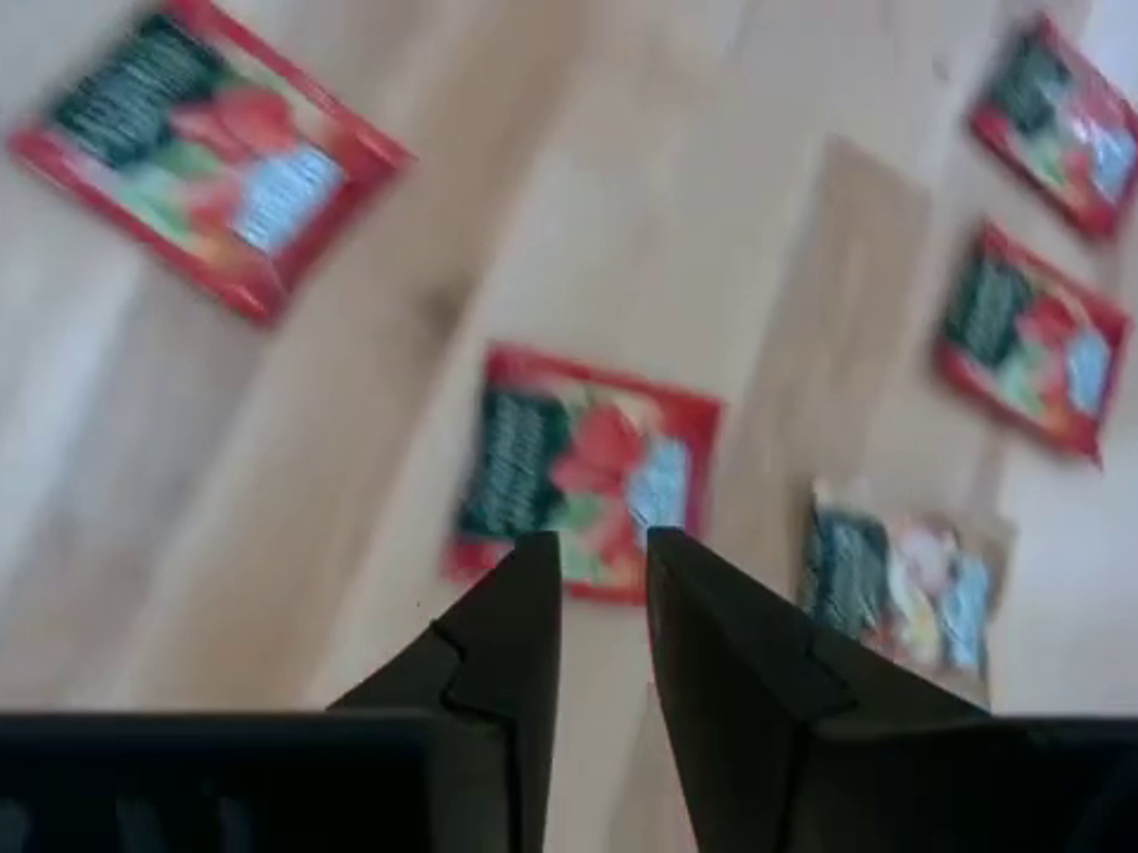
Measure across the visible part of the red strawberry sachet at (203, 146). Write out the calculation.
Actual size ~ 7.2 cm
Opposite edges: (99, 66), (328, 243)
Size in pixels = sqrt((328 - 99)**2 + (243 - 66)**2) = 289 px
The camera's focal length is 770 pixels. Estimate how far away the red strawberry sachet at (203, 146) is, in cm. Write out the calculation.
Distance = focal length * actual size / size in pixels = 770 * 7.2 / 289 = 19.2 cm
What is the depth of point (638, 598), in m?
0.217
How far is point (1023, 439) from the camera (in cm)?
26.8
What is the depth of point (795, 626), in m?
0.074
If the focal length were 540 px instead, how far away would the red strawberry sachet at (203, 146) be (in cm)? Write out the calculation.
Distance = focal length * actual size / size in pixels = 540 * 7.2 / 289 = 13.5 cm
